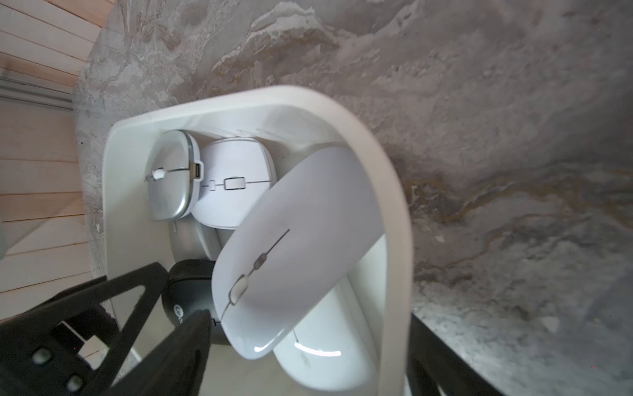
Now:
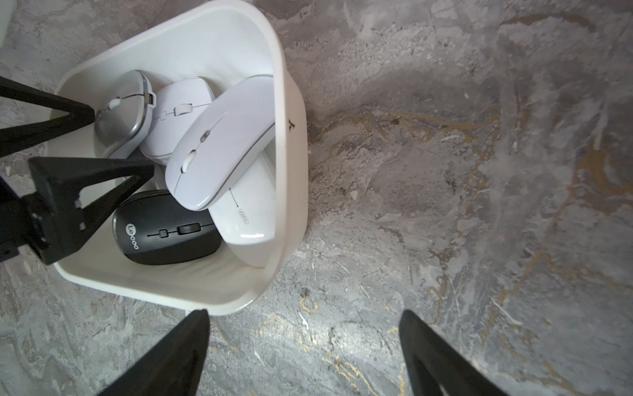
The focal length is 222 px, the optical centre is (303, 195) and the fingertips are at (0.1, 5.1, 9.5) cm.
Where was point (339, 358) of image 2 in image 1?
out of view
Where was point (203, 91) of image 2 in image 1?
[258, 162]
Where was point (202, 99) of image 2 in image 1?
[258, 173]
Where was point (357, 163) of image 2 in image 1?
[553, 268]
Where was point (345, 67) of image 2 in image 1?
[504, 96]
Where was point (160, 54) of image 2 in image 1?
[208, 118]
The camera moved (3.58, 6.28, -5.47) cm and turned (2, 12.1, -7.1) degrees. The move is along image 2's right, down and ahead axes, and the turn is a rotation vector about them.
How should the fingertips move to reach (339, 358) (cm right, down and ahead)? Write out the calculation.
In image 1: out of view, so can't triangulate
Estimated depth ~ 16.1 cm
Right of the camera ~ 2.6 cm
Down from the camera ~ 11.1 cm
From the fingertips = (right, down, depth) - fingertips = (2.6, 11.1, 16.1) - (0.1, 5.1, 9.5) = (2.5, 6.0, 6.6) cm
Between the fingers? no
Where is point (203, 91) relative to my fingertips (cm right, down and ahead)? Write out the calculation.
In image 1: (258, 162)
Lens distortion: small, but non-square pixels can throw off triangulation
Estimated depth ~ 17.9 cm
Right of the camera ~ -8.1 cm
Down from the camera ~ -7.8 cm
From the fingertips = (right, down, depth) - fingertips = (-8.1, -7.8, 17.9) - (0.1, 5.1, 9.5) = (-8.2, -12.9, 8.4) cm
Between the fingers? no
